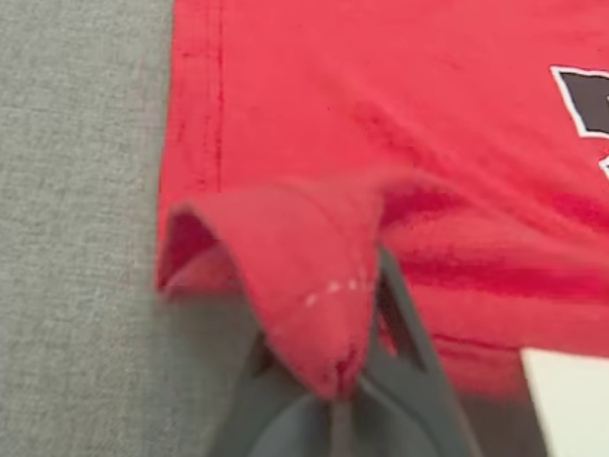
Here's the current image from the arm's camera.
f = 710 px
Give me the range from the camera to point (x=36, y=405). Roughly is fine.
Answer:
15 centimetres
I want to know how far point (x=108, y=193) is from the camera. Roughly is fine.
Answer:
19 centimetres
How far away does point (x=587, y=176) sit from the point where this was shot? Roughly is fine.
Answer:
23 centimetres
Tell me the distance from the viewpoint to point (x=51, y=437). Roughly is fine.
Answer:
15 centimetres
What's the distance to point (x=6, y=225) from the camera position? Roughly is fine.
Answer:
18 centimetres
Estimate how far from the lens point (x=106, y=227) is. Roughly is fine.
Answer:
19 centimetres
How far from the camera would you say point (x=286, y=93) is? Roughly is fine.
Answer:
23 centimetres
